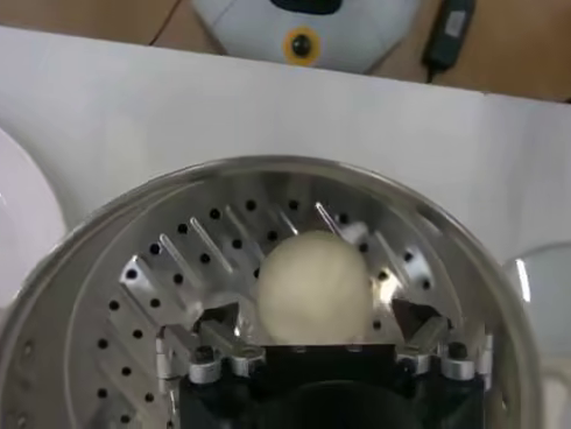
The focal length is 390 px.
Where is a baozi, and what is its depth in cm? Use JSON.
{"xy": [315, 280], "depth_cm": 21.9}
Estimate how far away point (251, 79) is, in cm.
38.9
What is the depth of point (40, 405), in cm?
23.2
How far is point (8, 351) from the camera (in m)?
0.186
